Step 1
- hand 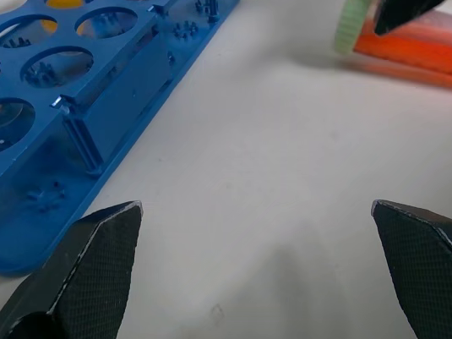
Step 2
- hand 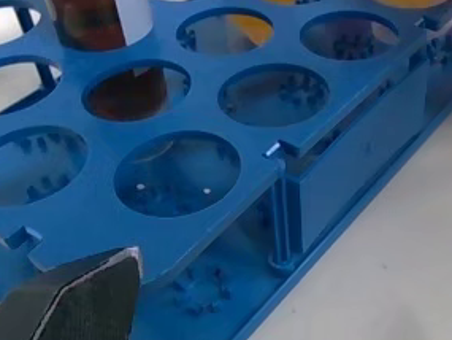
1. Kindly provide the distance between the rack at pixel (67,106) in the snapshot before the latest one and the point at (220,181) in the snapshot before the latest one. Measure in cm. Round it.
7
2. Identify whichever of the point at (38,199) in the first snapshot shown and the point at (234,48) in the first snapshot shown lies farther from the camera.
point at (234,48) in the first snapshot shown
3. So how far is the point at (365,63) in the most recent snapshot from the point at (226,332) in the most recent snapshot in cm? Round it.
8
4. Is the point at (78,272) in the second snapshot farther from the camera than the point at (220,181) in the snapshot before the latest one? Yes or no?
No
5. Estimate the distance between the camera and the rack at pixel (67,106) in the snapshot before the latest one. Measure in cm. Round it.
12
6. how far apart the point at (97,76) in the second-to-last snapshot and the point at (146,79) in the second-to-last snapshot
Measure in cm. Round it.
4
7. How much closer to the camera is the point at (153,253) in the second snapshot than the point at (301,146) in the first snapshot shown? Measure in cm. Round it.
4
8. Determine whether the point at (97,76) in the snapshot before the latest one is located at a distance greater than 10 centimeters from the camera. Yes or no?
Yes
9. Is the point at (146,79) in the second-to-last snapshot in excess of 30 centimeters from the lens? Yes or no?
No
